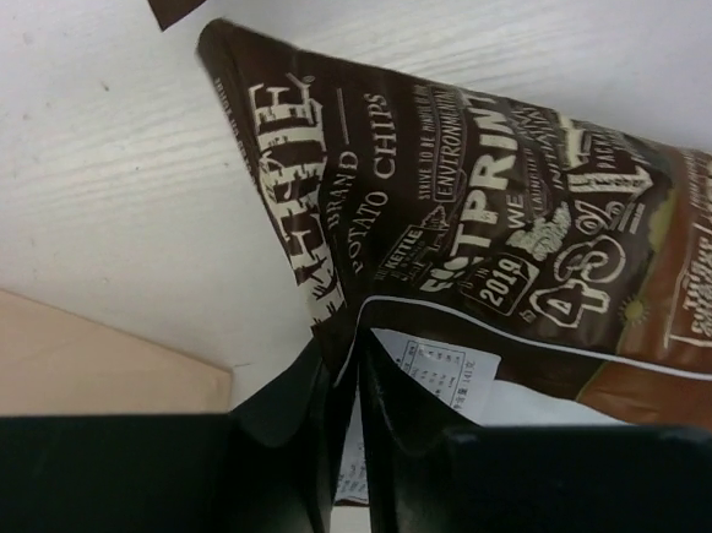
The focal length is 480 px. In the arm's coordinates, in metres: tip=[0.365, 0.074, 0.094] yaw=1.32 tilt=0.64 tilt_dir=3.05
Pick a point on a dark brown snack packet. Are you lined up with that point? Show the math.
Dark brown snack packet: pixel (532, 256)
Spot straight below the gripper: (368, 267)
Offset right in the image ≈ 0.055 m
Offset up in the image ≈ 0.023 m
Image right, in the arm's axes = (cos(yaw), sin(yaw)) = (cos(1.32), sin(1.32)) = (0.248, 0.969)
Image up, in the arm's axes = (-sin(yaw), cos(yaw)) = (-0.969, 0.248)
Move = offset right · image right + offset up · image up = 0.055 · (0.248, 0.969) + 0.023 · (-0.969, 0.248) = (-0.009, 0.059) m
Goal = tip + move = (0.365, 0.074) + (-0.009, 0.059) = (0.356, 0.133) m
Distance to move = √((-0.009)² + 0.059²) = 0.060 m
Lined up (within 0.02 m)? 0.060 ≥ 0.02, so no
